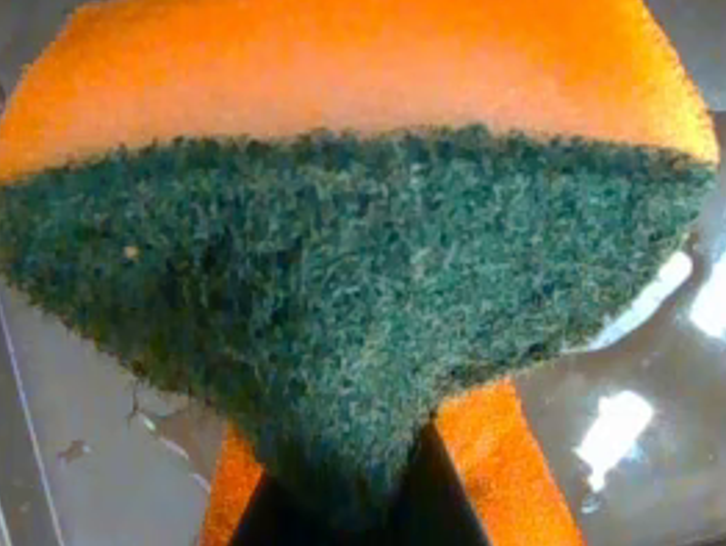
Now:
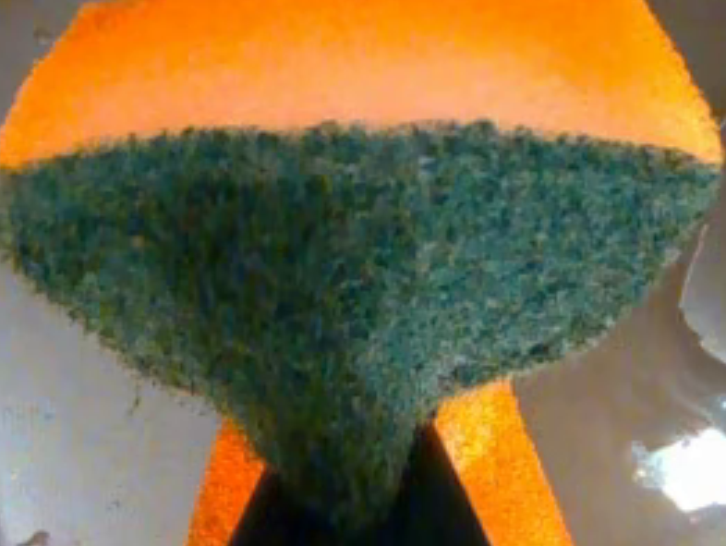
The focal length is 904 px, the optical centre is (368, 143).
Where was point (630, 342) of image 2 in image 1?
hidden
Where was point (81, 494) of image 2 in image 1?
[111, 404]
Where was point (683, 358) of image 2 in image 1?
hidden
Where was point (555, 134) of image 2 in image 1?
moved
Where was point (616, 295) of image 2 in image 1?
on the gripper
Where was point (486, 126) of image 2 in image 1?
moved
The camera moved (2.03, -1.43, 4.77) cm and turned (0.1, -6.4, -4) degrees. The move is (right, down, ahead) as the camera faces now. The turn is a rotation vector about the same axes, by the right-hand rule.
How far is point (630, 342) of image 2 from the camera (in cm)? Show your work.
Match in image 1: hidden, so can't triangulate
Depth by eye ≈ 22.7 cm
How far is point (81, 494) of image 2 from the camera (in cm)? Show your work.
Match in image 1: (111, 404)
Lens distortion: small
With the camera's turn undone = (111, 404) rotated by (-0.1, 6.4, 4) degrees = (200, 384)
Parallax in x = 200 − 81 = 119 px
Pixels from centre = 200 − 368 = -168 px
Depth = (focal length × move right − pixels from centre × move ahead) / parallax = (904 × 2.03 − (-168) × 4.77) / 119 = (1835.12 − (-801.36)) / 119 = 2636.48 / 119 = 22.2 cm
